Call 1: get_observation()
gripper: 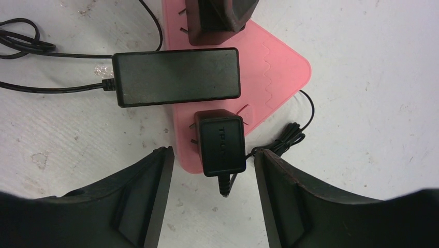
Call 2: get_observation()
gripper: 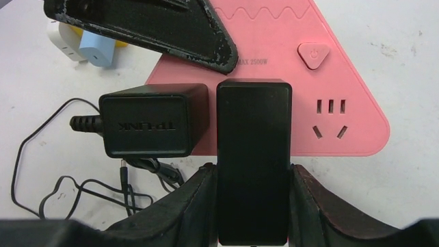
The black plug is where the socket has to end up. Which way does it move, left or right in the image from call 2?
Left
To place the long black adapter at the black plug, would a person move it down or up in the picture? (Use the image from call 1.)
Down
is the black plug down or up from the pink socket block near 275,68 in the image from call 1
Down
